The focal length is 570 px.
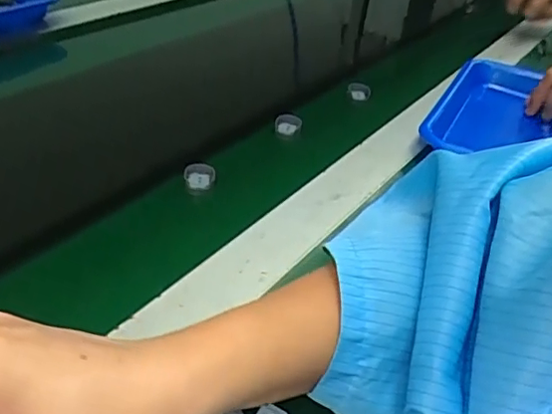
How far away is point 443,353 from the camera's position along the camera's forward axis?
250mm

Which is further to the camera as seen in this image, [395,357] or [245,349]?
[395,357]

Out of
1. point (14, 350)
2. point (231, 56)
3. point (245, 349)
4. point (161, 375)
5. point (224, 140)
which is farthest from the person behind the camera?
point (224, 140)

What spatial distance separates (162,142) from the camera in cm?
129.4

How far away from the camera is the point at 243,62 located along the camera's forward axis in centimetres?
110.1

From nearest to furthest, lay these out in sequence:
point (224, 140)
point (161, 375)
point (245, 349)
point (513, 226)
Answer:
point (161, 375)
point (245, 349)
point (513, 226)
point (224, 140)

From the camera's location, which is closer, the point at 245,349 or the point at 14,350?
the point at 14,350

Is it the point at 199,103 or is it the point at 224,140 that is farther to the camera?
the point at 224,140

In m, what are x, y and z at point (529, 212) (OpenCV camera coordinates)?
(0.119, 0.003, 0.265)

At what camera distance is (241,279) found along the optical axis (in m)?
0.384

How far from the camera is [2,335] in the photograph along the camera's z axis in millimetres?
195

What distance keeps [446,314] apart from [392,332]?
30mm

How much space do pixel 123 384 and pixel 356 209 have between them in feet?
0.943

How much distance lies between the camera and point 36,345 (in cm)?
19.8

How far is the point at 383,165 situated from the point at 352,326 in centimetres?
26.7

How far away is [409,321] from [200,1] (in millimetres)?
810

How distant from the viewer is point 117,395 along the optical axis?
0.200m

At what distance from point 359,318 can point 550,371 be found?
0.273ft

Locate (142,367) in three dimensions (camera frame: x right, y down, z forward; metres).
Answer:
(-0.050, 0.060, 0.215)

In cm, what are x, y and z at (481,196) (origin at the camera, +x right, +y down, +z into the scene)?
(10.0, -0.5, 27.6)

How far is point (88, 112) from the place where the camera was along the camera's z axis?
3.801ft

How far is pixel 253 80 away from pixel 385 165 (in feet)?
2.342

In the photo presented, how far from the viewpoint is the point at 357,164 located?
503mm
